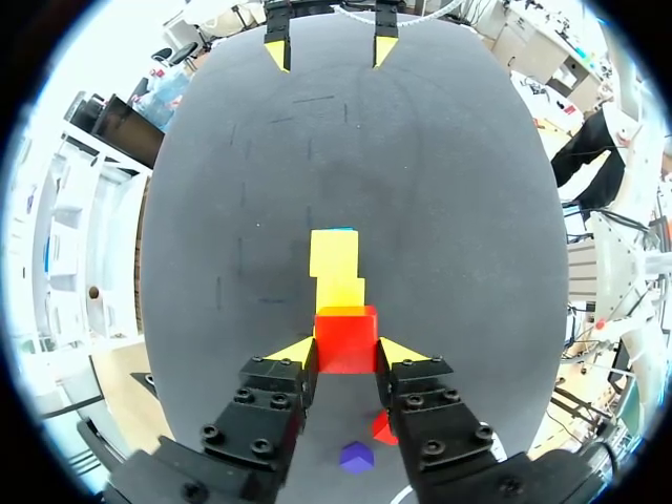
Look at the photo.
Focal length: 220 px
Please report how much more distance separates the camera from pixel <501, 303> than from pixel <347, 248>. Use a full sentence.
Compared with pixel <347, 248>, pixel <501, 303> is farther from the lens by 8 centimeters.
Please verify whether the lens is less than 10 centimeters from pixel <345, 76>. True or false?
false
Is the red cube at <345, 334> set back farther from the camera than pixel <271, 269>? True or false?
false
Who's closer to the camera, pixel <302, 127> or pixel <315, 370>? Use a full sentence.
Of pixel <302, 127> and pixel <315, 370>, the one in front from the camera's view is pixel <315, 370>.
